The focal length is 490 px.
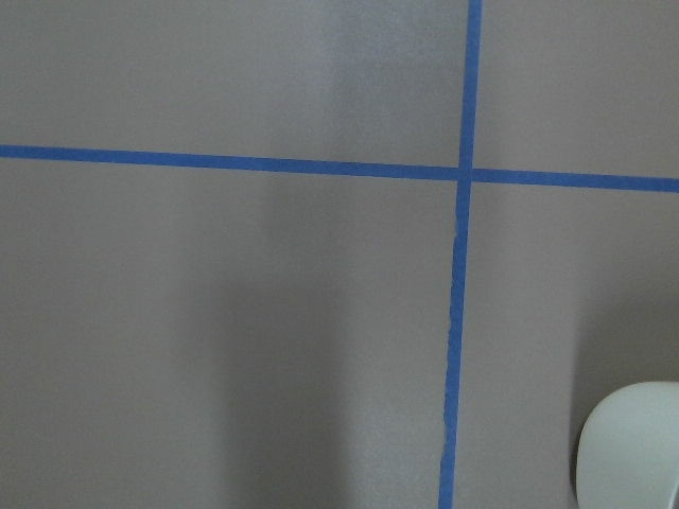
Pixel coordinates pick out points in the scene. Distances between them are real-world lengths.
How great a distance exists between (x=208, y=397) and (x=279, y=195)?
0.532 ft

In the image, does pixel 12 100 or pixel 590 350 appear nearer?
pixel 590 350

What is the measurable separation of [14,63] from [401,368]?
390 mm

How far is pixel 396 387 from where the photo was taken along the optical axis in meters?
0.363

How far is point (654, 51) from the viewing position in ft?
1.182

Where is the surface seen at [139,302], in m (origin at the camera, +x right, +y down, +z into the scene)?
(-0.155, 0.038, 0.377)

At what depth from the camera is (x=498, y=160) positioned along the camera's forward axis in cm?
36.5

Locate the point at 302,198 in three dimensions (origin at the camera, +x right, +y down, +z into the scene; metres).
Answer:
(-0.029, -0.041, 0.373)

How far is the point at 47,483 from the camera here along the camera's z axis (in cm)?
37.6

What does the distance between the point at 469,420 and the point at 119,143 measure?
33.9 cm

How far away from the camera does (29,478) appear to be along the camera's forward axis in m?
0.377

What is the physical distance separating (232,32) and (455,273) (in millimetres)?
252

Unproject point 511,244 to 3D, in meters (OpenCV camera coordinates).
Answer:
(0.126, -0.006, 0.362)

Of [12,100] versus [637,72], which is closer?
[637,72]

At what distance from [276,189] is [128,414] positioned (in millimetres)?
206

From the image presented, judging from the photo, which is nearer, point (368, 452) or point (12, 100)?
point (368, 452)

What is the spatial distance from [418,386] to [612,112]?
0.248 meters

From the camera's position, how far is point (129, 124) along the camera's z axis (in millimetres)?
383

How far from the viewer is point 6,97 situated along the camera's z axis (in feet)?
1.281

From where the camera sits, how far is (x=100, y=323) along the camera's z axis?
378 millimetres

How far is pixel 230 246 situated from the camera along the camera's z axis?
0.375 metres
